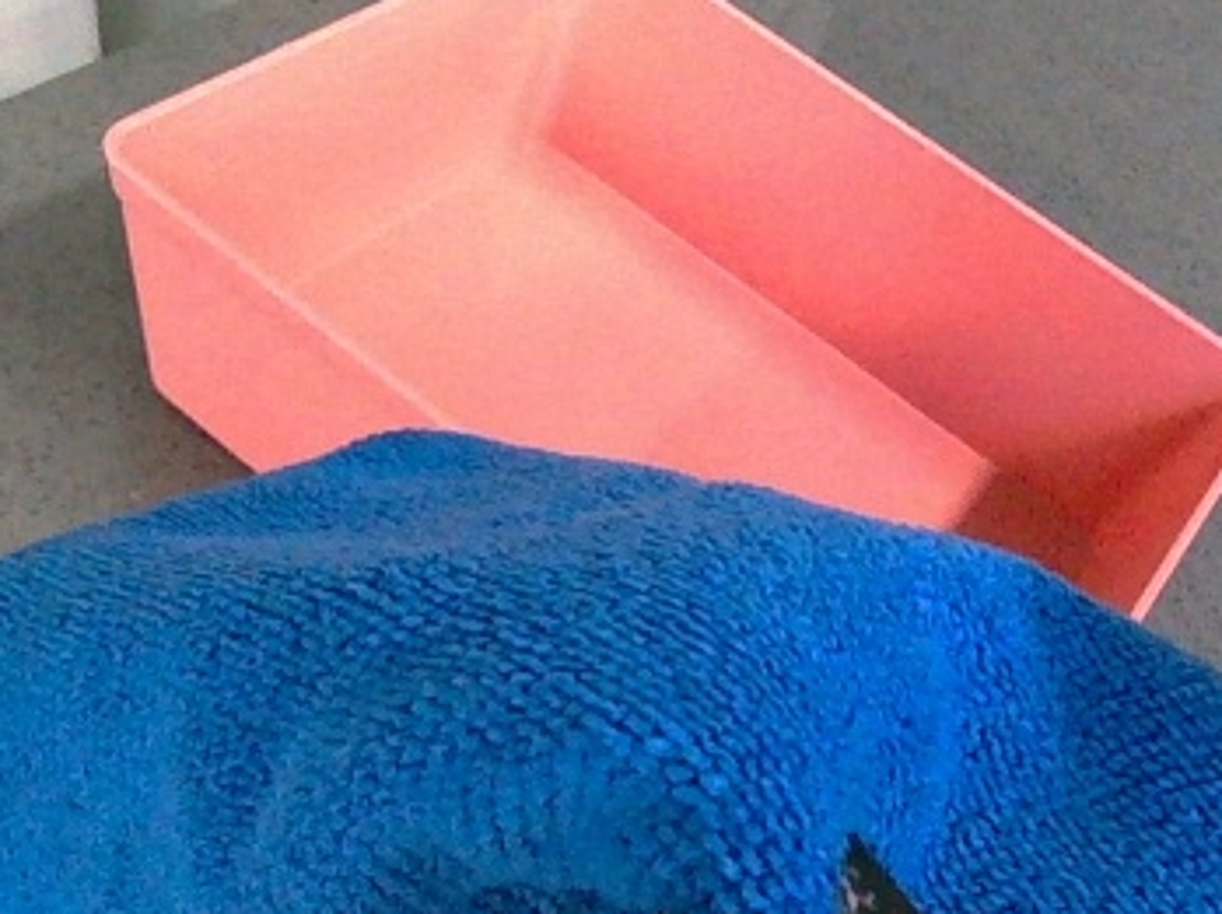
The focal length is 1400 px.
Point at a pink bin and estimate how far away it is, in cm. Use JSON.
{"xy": [351, 292], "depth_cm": 54.1}
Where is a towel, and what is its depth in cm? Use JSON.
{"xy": [561, 684], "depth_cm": 9.6}
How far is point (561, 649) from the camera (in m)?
0.10
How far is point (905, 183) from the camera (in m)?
0.53
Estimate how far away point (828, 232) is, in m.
0.56
